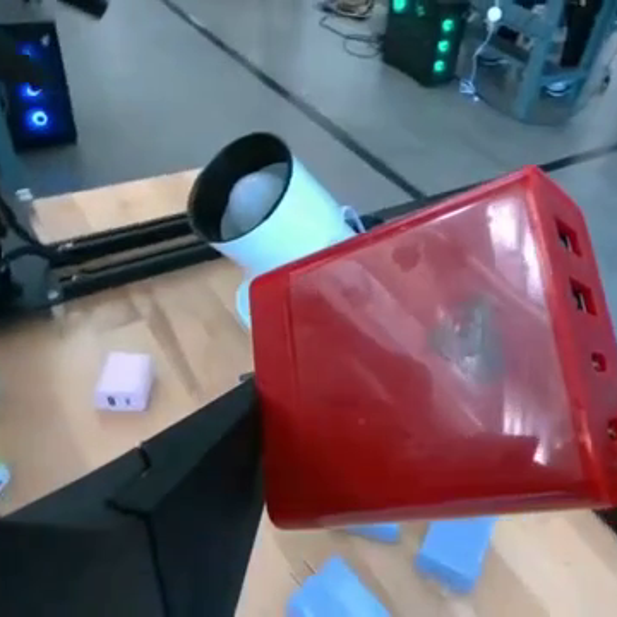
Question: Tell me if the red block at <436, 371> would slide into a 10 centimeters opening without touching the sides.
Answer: yes

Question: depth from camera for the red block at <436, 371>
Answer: 8.0 centimeters

